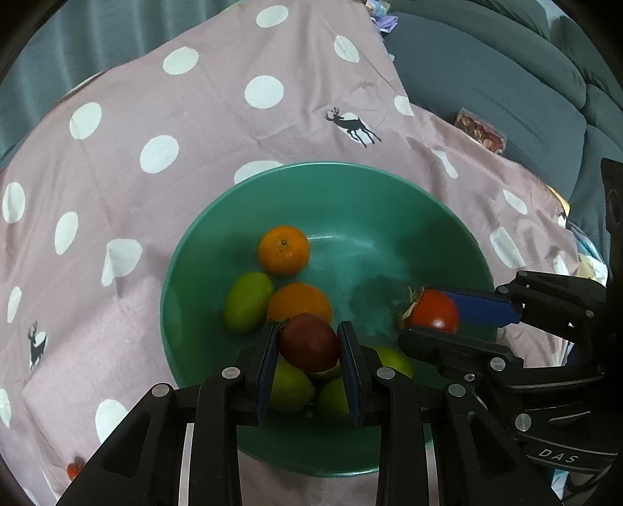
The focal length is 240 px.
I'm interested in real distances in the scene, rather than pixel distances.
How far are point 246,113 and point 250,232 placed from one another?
0.871 feet

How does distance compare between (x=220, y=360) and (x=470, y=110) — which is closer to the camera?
(x=220, y=360)

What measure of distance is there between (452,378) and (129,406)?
230 mm

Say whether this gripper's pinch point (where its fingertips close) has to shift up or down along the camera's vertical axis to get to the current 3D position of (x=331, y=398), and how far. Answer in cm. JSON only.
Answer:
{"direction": "down", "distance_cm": 4.5}

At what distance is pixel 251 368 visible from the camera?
0.080 meters

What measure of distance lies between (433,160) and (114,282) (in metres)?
0.456

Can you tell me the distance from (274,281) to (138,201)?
23.5 cm

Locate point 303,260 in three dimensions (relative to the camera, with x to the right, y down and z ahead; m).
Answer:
(-0.005, -0.004, 0.196)

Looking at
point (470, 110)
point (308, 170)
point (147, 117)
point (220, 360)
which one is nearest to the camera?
point (220, 360)

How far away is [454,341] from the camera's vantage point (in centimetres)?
8.3

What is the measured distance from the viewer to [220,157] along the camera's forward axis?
0.984ft

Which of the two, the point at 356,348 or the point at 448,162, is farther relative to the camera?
the point at 448,162

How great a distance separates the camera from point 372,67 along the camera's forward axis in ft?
1.150

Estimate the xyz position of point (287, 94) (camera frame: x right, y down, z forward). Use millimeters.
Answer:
(-37, -289, 328)

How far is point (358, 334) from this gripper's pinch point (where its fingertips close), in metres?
0.069

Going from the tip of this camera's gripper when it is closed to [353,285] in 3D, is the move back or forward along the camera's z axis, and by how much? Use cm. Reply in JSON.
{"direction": "forward", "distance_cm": 7.7}

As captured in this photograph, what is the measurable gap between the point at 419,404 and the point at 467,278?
0.120 m

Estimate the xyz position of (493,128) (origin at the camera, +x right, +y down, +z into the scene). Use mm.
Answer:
(386, -290, 330)

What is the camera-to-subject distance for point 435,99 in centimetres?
38.3

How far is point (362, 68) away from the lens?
1.113ft

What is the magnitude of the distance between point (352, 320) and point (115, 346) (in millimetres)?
212

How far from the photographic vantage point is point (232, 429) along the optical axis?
5.7cm

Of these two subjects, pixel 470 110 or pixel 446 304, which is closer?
pixel 446 304

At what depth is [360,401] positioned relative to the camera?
6.8 cm

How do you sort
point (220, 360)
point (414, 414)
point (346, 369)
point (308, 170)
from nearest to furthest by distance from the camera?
point (414, 414) < point (346, 369) < point (220, 360) < point (308, 170)

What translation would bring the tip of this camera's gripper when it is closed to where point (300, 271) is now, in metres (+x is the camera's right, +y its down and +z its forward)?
(-0.008, -0.030, 0.072)

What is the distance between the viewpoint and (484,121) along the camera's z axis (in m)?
0.336
